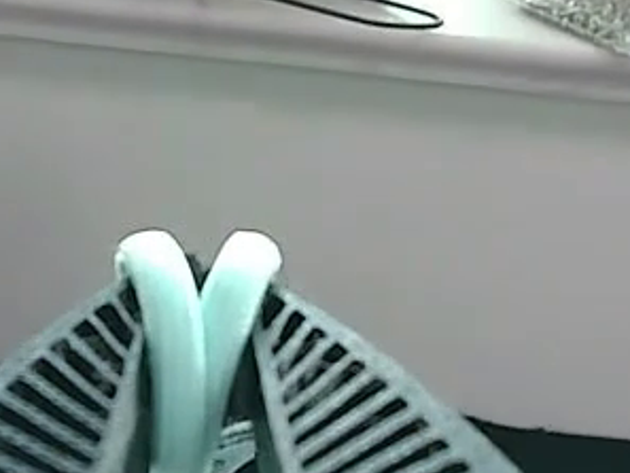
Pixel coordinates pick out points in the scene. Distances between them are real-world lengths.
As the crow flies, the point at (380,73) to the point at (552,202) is 11.8cm.
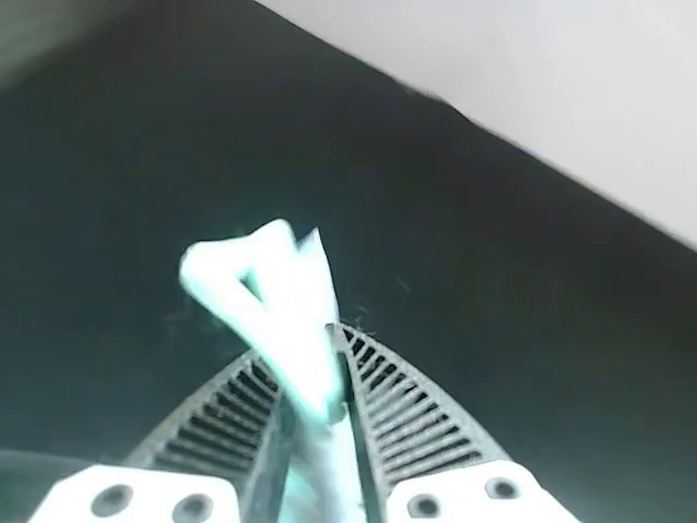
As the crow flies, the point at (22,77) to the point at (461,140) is 53.2cm.
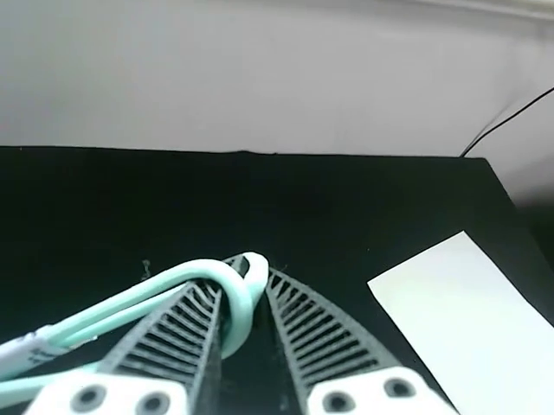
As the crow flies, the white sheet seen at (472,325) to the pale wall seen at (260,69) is 40.5cm.
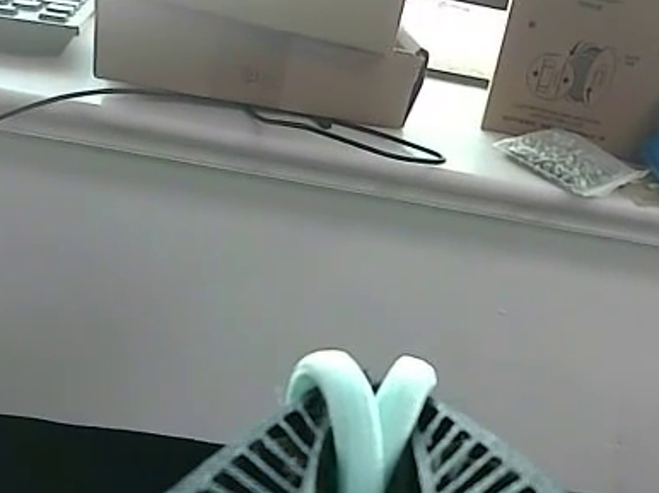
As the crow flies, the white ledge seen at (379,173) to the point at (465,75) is 20.8cm.
